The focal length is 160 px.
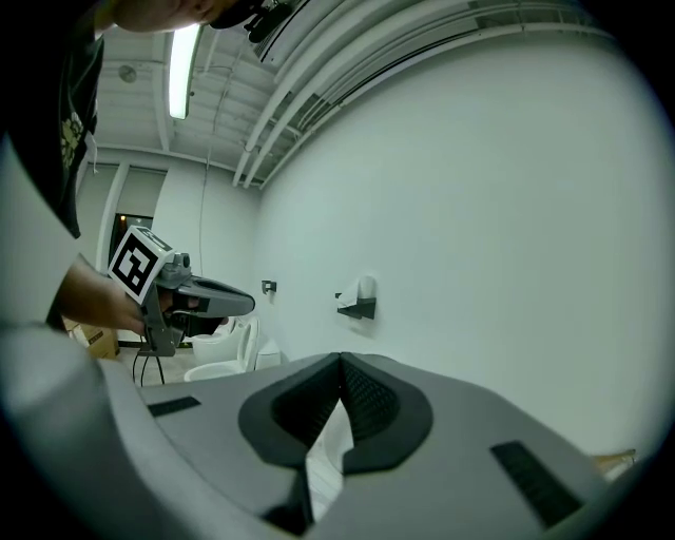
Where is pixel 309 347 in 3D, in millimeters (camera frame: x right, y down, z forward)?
(-212, 503, 1030)

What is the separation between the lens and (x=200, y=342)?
1.27 m

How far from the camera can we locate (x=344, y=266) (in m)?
0.84

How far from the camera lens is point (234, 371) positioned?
40.88 inches

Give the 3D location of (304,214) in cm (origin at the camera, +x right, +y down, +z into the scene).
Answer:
(-28.6, -47.5, 120.3)

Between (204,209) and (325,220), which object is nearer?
(325,220)

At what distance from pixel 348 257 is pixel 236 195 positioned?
2.46 metres

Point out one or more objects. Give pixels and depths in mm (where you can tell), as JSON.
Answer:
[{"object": "ceiling light", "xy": [182, 69]}, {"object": "paper holder", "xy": [359, 304], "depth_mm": 633}, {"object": "small bracket", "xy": [270, 285], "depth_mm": 1513}, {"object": "white wall", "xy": [505, 231]}]

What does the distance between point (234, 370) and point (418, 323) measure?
4.590ft

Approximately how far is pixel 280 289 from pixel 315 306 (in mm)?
598

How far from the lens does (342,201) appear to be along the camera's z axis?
0.89 m

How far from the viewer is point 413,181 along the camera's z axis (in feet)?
1.89

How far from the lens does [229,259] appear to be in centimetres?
213.0

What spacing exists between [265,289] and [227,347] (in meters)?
0.81

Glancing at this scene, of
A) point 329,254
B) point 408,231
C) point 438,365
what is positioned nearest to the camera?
point 438,365

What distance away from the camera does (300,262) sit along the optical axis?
46.74 inches

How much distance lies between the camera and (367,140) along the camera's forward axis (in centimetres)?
77.4

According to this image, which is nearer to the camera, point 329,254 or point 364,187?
point 364,187
